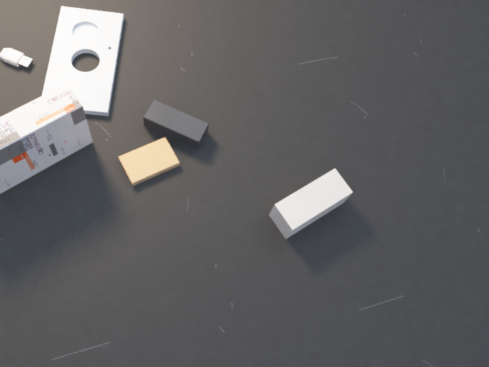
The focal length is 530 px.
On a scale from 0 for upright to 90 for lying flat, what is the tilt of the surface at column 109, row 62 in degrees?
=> 90
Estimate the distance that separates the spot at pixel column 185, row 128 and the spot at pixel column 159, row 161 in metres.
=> 0.047
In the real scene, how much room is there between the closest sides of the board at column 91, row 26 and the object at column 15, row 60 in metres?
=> 0.020
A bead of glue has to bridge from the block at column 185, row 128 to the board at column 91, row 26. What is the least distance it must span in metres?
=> 0.042
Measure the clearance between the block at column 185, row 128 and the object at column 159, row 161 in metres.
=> 0.005
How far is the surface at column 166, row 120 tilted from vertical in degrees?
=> 90
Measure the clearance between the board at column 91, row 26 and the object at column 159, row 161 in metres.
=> 0.055
